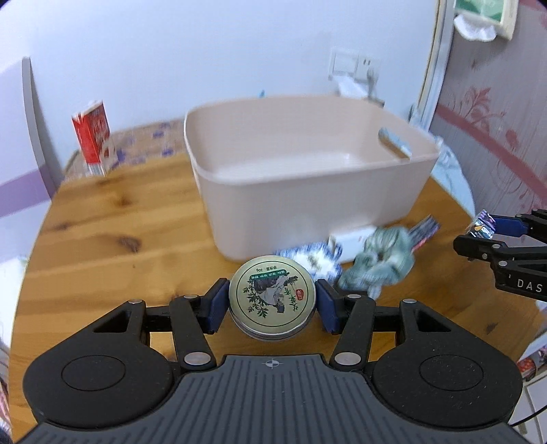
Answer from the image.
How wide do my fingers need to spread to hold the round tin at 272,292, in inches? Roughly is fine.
About 2 inches
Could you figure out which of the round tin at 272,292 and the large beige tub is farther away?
The large beige tub
